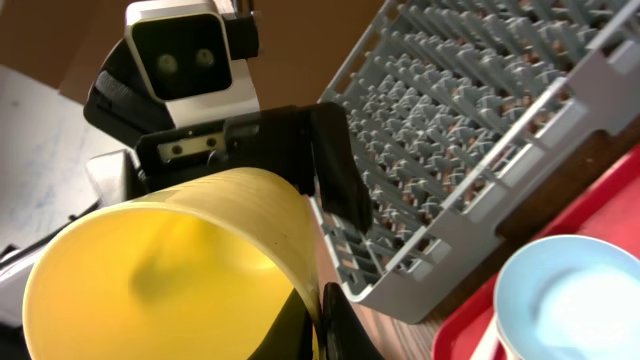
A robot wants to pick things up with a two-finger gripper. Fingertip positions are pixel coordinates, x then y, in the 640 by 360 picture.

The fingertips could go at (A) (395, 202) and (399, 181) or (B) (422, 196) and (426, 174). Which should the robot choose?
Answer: B

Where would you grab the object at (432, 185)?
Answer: [[420, 198], [426, 171]]

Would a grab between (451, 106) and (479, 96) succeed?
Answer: Yes

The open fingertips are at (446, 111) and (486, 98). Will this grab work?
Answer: Yes

